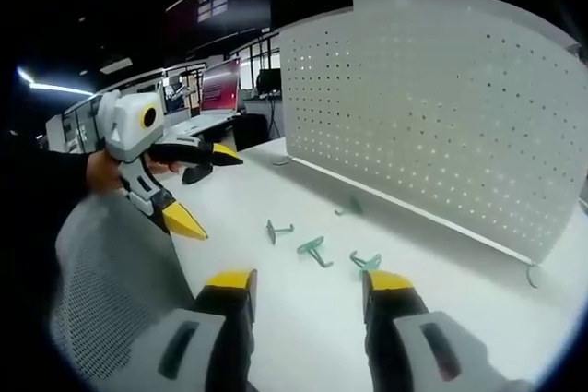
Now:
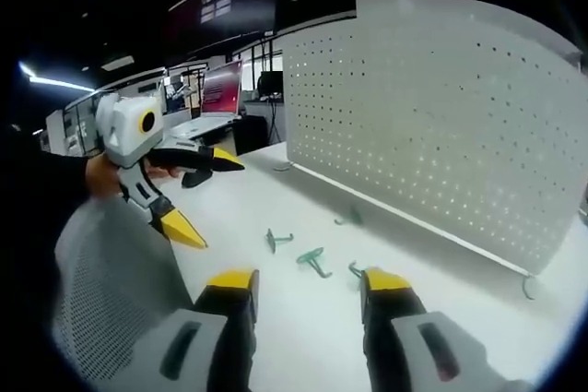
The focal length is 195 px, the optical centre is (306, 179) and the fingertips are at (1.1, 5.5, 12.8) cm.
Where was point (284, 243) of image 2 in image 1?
[284, 234]
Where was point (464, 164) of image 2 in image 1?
[462, 152]
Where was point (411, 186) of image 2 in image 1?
[410, 176]
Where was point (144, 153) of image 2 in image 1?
[145, 148]
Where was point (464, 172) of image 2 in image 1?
[463, 160]
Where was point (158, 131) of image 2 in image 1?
[159, 126]
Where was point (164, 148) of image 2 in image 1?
[165, 143]
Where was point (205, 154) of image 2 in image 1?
[205, 148]
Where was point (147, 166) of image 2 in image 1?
[147, 161]
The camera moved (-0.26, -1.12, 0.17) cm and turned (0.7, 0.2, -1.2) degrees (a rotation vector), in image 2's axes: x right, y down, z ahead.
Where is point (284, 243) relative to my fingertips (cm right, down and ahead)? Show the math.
Match in image 1: (284, 234)
Lens distortion: small
With the camera's turn undone = (284, 234) rotated by (-0.7, -0.2, 1.2) degrees = (282, 236)
Parallax in y = 236 - 243 = -7 px, too small to triangulate
Estimated depth ≈ 30.3 cm
Right of the camera ≈ -3.6 cm
Down from the camera ≈ 10.5 cm
From the fingertips = (right, down, depth) - fingertips = (-3.6, 10.5, 30.3) - (1.1, 5.5, 12.8) = (-4.7, 5.0, 17.5) cm
Between the fingers? no
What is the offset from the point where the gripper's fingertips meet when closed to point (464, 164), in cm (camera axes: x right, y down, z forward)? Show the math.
Match in image 1: (462, 152)
Lens distortion: too large to triangulate
Estimated depth ≈ 23.2 cm
Right of the camera ≈ 24.7 cm
Down from the camera ≈ -2.3 cm
From the fingertips = (right, down, depth) - fingertips = (24.7, -2.3, 23.2) - (1.1, 5.5, 12.8) = (23.6, -7.8, 10.4) cm
Between the fingers? no
